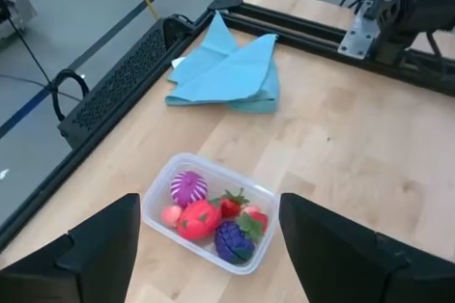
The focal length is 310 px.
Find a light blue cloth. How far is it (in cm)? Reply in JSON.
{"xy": [225, 74], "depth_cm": 59.3}
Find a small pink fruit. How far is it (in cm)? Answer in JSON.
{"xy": [172, 211], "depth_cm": 44.2}
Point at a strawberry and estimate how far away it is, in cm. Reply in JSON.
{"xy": [232, 202], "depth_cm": 44.5}
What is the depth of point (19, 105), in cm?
186.7
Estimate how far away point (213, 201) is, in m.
0.426
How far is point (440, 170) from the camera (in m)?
0.476
